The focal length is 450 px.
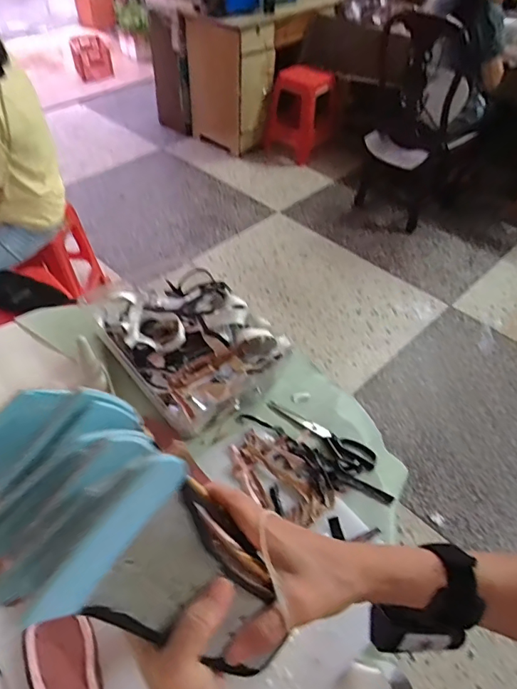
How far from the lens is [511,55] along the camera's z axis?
7.218 ft

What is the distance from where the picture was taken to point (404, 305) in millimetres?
2112

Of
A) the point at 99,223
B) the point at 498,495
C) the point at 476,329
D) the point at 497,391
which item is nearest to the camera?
the point at 498,495

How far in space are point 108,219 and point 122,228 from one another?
0.367ft

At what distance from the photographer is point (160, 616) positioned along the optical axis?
0.247 meters

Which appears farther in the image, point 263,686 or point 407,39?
point 407,39

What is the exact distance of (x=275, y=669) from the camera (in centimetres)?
57.1

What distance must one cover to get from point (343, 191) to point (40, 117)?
68.03 inches

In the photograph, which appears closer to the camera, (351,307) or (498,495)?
(498,495)

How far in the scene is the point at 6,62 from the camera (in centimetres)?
126.3

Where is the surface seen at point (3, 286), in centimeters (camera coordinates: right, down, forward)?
(-74.5, -16.8, 129.4)

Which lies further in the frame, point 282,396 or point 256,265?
point 256,265

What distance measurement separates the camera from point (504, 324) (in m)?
2.033

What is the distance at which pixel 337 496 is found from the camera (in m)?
0.736

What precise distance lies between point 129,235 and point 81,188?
18.12 inches

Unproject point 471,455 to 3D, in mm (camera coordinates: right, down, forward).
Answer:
(740, 390, 1609)

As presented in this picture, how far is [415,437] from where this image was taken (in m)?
1.629

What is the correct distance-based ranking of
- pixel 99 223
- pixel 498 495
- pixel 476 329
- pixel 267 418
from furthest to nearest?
pixel 99 223 → pixel 476 329 → pixel 498 495 → pixel 267 418

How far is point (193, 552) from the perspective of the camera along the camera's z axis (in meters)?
0.255

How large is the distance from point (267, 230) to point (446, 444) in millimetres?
1355

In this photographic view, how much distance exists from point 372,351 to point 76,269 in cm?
131.2

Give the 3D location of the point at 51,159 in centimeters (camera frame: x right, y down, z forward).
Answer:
(-67.4, -59.9, 147.1)

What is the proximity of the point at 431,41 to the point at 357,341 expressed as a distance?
1218 millimetres
